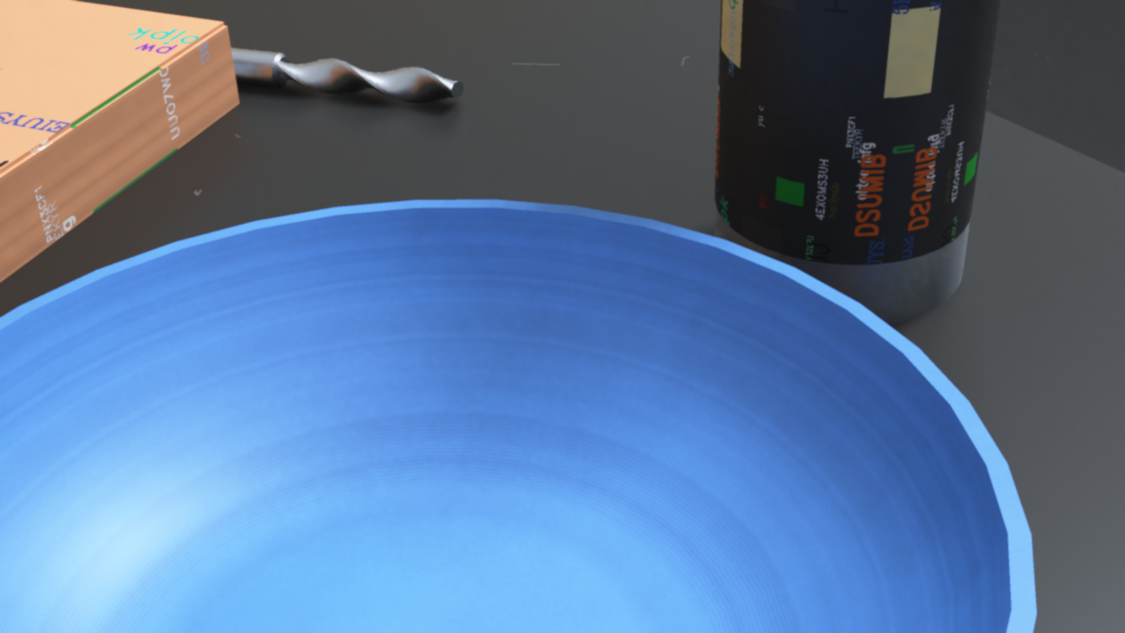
Is the spot at (359, 225) more in the foreground than the spot at (846, 515)?
A: Yes B: No
B
Estimate the camera's range to the spot at (603, 390).
A: 26.8 centimetres B: 13.9 centimetres
A
The spot at (5, 493) to the spot at (359, 225), how far?
A: 4.3 centimetres B: 7.7 centimetres
B
depth of the spot at (337, 475)
A: 26.4 centimetres B: 12.2 centimetres
A
Estimate the camera's range to the spot at (750, 487).
A: 90.8 centimetres B: 47.3 centimetres C: 24.7 centimetres
C
I need to know if the spot at (5, 493) is closer than 50 centimetres to the camera.
A: No B: Yes
B
Could you tell me how far apart the spot at (894, 68) and the spot at (846, 515) really are?
A: 5.8 centimetres B: 9.1 centimetres
B
Find the real distance, not the image one, between the spot at (337, 475) and the spot at (603, 390).
A: 20.5 centimetres B: 4.9 centimetres C: 7.9 centimetres D: 12.7 centimetres
B
